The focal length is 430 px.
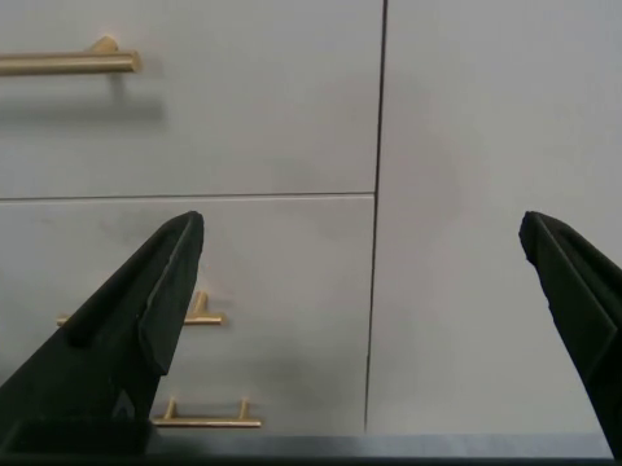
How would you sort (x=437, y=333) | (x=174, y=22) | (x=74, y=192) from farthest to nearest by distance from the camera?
(x=437, y=333)
(x=74, y=192)
(x=174, y=22)

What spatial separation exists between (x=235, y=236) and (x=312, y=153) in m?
0.10

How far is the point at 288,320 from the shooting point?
450mm

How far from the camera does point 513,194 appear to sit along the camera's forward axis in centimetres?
33.2

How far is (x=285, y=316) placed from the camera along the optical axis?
17.56 inches

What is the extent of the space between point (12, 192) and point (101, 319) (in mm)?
314

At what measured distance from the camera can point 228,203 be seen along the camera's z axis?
1.107 feet

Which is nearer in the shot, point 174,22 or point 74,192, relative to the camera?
point 174,22

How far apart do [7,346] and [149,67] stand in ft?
1.33

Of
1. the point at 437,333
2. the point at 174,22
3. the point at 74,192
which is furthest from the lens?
the point at 437,333

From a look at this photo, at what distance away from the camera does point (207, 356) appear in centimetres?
50.3

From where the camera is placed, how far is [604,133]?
0.949 ft

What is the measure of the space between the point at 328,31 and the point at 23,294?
38.2 centimetres

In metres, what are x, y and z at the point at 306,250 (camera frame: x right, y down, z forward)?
(-0.004, 0.015, 0.376)

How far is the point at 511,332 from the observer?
0.47 m

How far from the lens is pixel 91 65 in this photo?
0.775 ft

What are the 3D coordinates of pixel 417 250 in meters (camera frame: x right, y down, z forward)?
(0.096, 0.015, 0.380)

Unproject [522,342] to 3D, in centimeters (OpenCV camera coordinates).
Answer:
(24.8, 12.8, 48.7)

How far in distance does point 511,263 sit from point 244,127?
0.896 feet

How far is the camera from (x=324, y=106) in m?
0.28

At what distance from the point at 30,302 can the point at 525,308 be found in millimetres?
504

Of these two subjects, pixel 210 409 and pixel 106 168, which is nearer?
pixel 106 168

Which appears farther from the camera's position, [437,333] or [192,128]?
[437,333]
